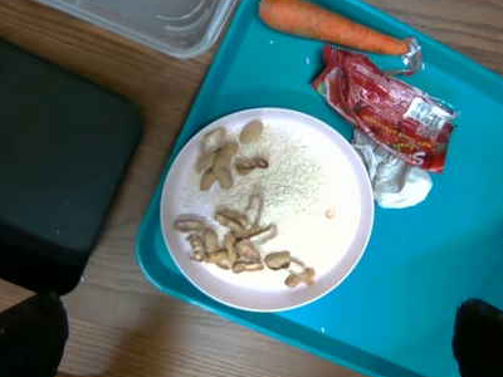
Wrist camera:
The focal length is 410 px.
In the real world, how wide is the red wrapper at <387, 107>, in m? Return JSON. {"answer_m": 0.055}
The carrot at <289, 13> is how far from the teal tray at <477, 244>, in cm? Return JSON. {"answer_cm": 28.0}
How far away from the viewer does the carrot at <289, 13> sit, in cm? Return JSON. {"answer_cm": 31.8}
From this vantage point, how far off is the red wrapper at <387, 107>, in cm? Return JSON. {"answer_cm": 34.7}
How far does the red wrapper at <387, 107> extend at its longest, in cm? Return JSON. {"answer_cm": 12.2}
